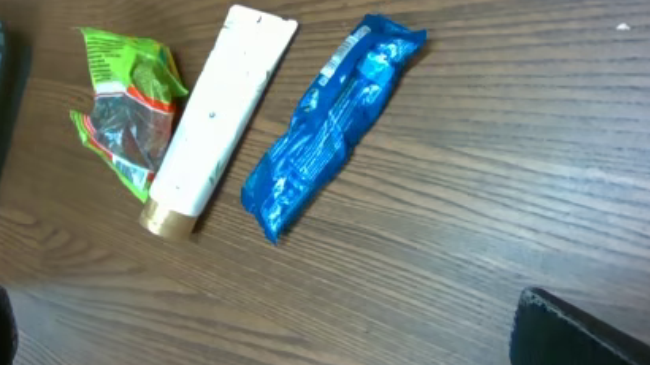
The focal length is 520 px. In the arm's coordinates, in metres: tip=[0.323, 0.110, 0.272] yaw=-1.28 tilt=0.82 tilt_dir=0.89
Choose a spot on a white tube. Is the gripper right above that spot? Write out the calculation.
White tube: at (256, 34)
Spot straight below the gripper: (491, 264)
Gap right in the picture ~ -0.175 m
Gap up in the picture ~ 0.191 m
Picture right, in the arm's axes = (cos(yaw), sin(yaw)) = (cos(-1.28), sin(-1.28)) = (0.287, -0.958)
Picture up, in the arm's axes = (-sin(yaw), cos(yaw)) = (0.958, 0.287)
Move = gap right * picture right + gap up * picture up = -0.175 * (0.287, -0.958) + 0.191 * (0.958, 0.287) = (0.133, 0.222) m
Goal = tip + move = (0.323, 0.110) + (0.133, 0.222) = (0.456, 0.332) m
Length of the move = sqrt(0.133**2 + 0.222**2) = 0.259 m
Lined up (within 0.02 m)? 0.259 >= 0.02, so no
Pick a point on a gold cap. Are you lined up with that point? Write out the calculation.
Gold cap: at (172, 224)
Spot straight below the gripper: (491, 264)
Gap right in the picture ~ -0.245 m
Gap up in the picture ~ 0.028 m
Picture right, in the arm's axes = (cos(yaw), sin(yaw)) = (cos(-1.28), sin(-1.28)) = (0.287, -0.958)
Picture up, in the arm's axes = (-sin(yaw), cos(yaw)) = (0.958, 0.287)
Move = gap right * picture right + gap up * picture up = -0.245 * (0.287, -0.958) + 0.028 * (0.958, 0.287) = (-0.043, 0.243) m
Goal = tip + move = (0.323, 0.110) + (-0.043, 0.243) = (0.280, 0.353) m
Length of the move = sqrt((-0.043)**2 + 0.243**2) = 0.247 m
Lined up (within 0.02 m)? 0.247 >= 0.02, so no
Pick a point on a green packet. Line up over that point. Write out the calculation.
Green packet: at (126, 129)
Spot straight below the gripper: (491, 264)
Gap right in the picture ~ -0.306 m
Gap up in the picture ~ 0.117 m
Picture right, in the arm's axes = (cos(yaw), sin(yaw)) = (cos(-1.28), sin(-1.28)) = (0.287, -0.958)
Picture up, in the arm's axes = (-sin(yaw), cos(yaw)) = (0.958, 0.287)
Move = gap right * picture right + gap up * picture up = -0.306 * (0.287, -0.958) + 0.117 * (0.958, 0.287) = (0.024, 0.327) m
Goal = tip + move = (0.323, 0.110) + (0.024, 0.327) = (0.347, 0.437) m
Length of the move = sqrt(0.024**2 + 0.327**2) = 0.328 m
Lined up before moving (within 0.02 m)? 0.328 >= 0.02, so no
